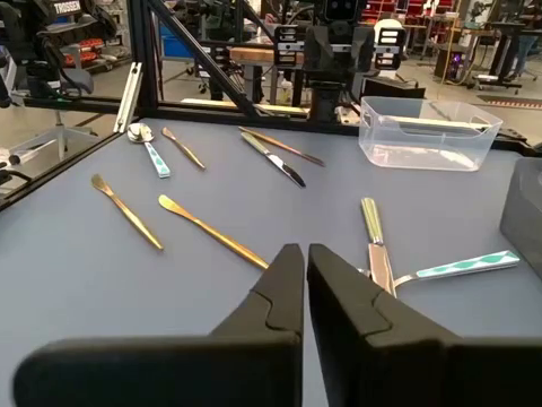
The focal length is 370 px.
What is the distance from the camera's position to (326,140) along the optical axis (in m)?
0.68

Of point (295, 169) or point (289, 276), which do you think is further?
point (295, 169)

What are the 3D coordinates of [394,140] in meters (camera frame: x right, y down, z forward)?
(0.189, -0.096, 0.562)

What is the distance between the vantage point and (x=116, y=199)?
443 mm

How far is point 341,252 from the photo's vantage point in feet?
1.25

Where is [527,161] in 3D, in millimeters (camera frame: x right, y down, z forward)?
(288, -47, 411)

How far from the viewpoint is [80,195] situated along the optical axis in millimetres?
459

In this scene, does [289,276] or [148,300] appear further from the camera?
[148,300]

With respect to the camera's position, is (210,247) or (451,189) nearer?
(210,247)

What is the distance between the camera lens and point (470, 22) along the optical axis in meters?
4.64

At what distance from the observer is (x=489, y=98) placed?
4.43 metres

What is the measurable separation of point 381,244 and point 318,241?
0.213 ft

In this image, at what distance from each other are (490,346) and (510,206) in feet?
1.45

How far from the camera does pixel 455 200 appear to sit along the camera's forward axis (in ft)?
1.62

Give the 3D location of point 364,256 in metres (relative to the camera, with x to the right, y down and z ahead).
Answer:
(0.095, 0.054, 0.376)

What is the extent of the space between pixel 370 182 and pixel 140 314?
363 millimetres

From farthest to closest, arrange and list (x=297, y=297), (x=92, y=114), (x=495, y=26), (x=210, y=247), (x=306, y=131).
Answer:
(x=495, y=26) > (x=92, y=114) > (x=306, y=131) > (x=210, y=247) > (x=297, y=297)

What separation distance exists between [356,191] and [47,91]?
0.70 meters

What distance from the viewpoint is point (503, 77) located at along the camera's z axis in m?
4.81

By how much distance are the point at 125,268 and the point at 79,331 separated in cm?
7.6

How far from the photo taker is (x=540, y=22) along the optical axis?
4668 millimetres

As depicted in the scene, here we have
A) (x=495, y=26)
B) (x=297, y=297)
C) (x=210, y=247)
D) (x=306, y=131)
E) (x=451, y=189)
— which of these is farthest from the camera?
(x=495, y=26)

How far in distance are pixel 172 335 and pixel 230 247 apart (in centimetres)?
11.9
